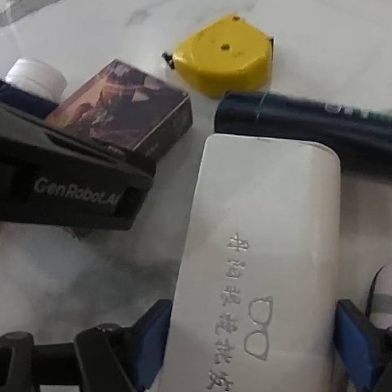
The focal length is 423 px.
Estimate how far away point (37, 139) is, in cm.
8.7
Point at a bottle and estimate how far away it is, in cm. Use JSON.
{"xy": [363, 152], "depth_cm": 17.6}
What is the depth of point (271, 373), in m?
0.125
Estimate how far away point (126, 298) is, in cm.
17.1
